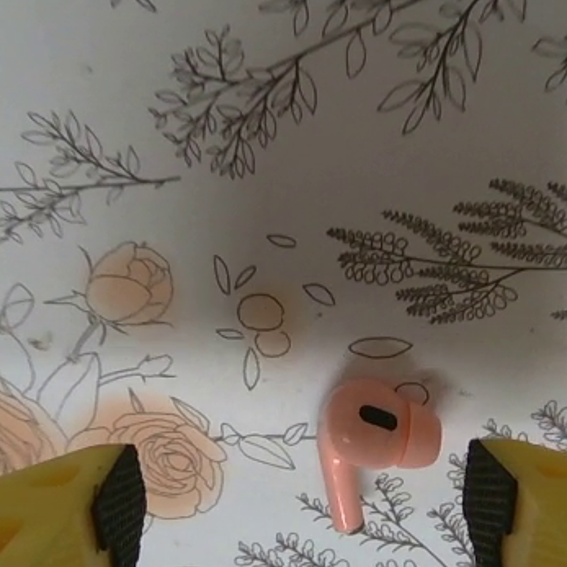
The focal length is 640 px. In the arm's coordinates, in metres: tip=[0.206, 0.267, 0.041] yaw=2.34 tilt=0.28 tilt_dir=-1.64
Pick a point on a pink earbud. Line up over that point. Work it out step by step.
Pink earbud: at (375, 428)
Where the gripper would land: (323, 410)
Error right in the picture ≈ 0.009 m
Error up in the picture ≈ -0.002 m
Picture right, in the arm's axes = (cos(yaw), sin(yaw)) = (cos(2.34), sin(2.34)) = (-0.696, 0.718)
Picture up, in the arm's axes = (-sin(yaw), cos(yaw)) = (-0.718, -0.696)
Move = error right × picture right + error up × picture up = 0.009 × (-0.696, 0.718) + (-0.002) × (-0.718, -0.696) = (-0.005, 0.008) m
Target = tip + move = (0.206, 0.267) + (-0.005, 0.008) = (0.201, 0.275) m
Distance to move = √((-0.005)² + 0.008²) = 0.009 m
Lined up to begin with (within 0.02 m)? 0.009 < 0.02, so yes
